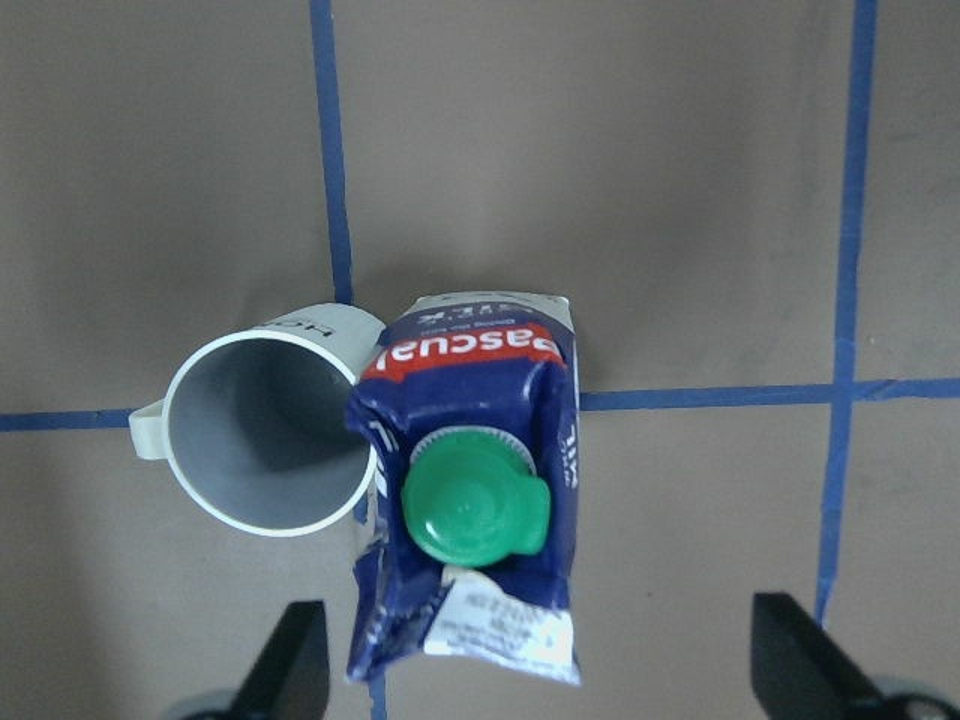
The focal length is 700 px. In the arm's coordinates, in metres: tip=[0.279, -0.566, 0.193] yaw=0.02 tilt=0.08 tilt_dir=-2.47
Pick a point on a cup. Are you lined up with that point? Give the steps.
Cup: at (251, 435)
Going straight down, the gripper lands at: (534, 611)
Gap right in the image ≈ -0.130 m
Gap up in the image ≈ -0.001 m
Image right, in the arm's axes = (cos(yaw), sin(yaw)) = (cos(0.02), sin(0.02)) = (1.000, 0.020)
Image up, in the arm's axes = (-sin(yaw), cos(yaw)) = (-0.020, 1.000)
Move = gap right · image right + gap up · image up = -0.130 · (1.000, 0.020) + (-0.001) · (-0.020, 1.000) = (-0.130, -0.004) m
Target = tip + move = (0.279, -0.566) + (-0.130, -0.004) = (0.149, -0.570) m
Distance to move = √((-0.130)² + (-0.004)²) = 0.130 m
Lined up (within 0.02 m)? 0.130 ≥ 0.02, so no
